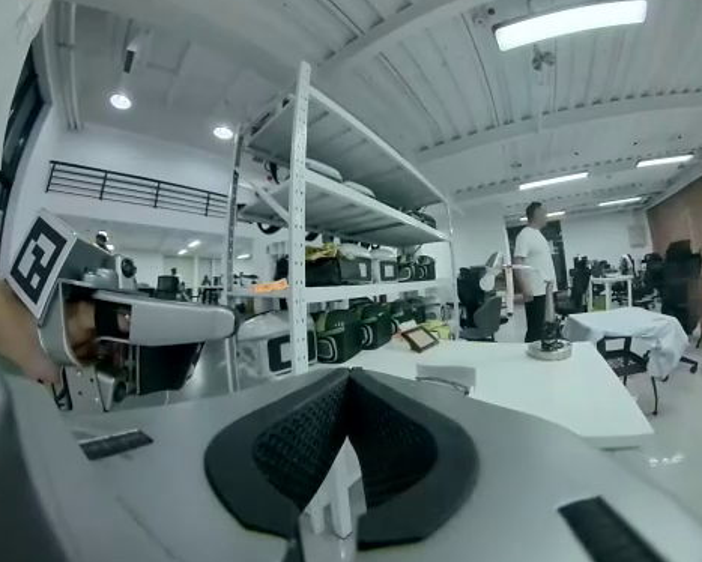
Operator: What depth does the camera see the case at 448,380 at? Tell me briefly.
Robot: Approximately 52 cm.
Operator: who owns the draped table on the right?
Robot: Can't tell from a photo.
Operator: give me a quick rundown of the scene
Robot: It's a bright indoor workspace with a tall white metal shelving unit holding dark bags and other gear. A white table sits in front, with someone in a white T-shirt standing behind it and office chairs further back. A gripper with dark textured fingers fills the foreground, and another device with a black-and-white square marker is on the left.
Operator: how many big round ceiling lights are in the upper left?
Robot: There are two round lights up there.
